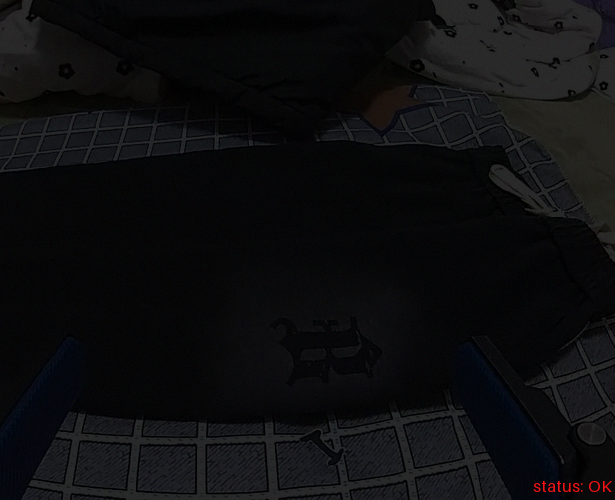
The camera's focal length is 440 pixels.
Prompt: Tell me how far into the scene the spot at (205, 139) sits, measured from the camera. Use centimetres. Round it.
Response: 53 cm.

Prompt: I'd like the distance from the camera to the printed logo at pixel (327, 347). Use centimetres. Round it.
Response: 29 cm.

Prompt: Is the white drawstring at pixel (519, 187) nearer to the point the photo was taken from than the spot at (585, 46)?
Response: Yes.

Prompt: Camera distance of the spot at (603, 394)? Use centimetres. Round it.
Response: 27 cm.

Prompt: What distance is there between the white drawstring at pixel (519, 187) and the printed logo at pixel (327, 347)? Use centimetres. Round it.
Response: 27 cm.

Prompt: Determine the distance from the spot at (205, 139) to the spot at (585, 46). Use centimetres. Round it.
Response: 90 cm.

